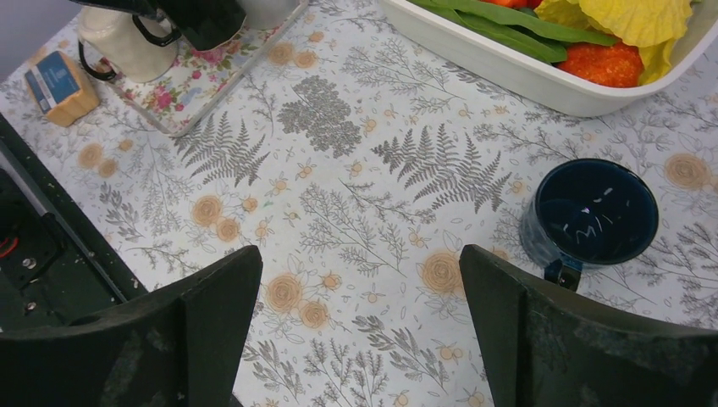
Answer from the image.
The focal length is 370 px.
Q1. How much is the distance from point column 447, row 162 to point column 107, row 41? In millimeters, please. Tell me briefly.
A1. Roughly 453 millimetres.

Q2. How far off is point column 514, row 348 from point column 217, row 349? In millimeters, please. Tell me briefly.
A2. Close to 84 millimetres.

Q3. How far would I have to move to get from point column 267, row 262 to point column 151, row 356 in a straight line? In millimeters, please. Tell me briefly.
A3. Around 348 millimetres.

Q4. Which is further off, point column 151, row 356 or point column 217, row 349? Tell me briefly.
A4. That's point column 217, row 349.

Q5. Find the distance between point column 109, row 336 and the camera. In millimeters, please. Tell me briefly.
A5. I'd say 62 millimetres.

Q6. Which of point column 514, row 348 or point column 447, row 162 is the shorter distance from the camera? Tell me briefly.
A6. Closer: point column 514, row 348

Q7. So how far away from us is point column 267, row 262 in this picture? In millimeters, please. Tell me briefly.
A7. Roughly 414 millimetres.

